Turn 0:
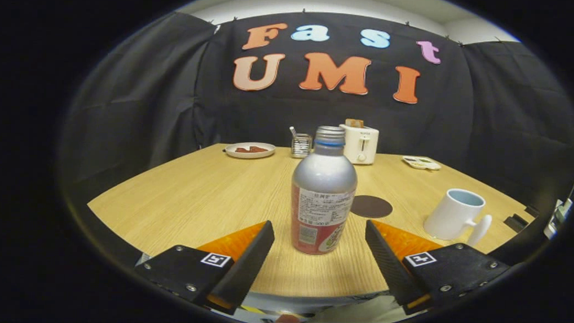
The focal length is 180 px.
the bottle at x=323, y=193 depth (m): 0.15
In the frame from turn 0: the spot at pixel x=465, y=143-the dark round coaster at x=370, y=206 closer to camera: dark round coaster at x=370, y=206
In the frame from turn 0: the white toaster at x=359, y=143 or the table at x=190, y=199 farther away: white toaster
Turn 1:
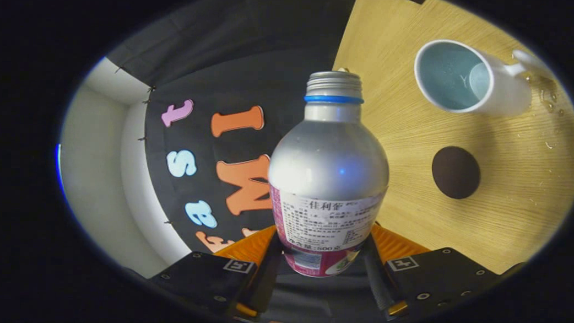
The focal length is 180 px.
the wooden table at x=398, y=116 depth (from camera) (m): 0.23
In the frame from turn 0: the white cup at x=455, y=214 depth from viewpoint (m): 0.15
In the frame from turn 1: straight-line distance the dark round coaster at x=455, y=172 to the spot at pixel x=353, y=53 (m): 0.34
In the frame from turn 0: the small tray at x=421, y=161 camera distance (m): 0.57
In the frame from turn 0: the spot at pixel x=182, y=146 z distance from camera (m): 0.91
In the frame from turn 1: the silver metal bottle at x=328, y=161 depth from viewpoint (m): 0.07
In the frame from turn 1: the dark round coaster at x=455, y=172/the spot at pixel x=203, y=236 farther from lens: spot at pixel x=203, y=236
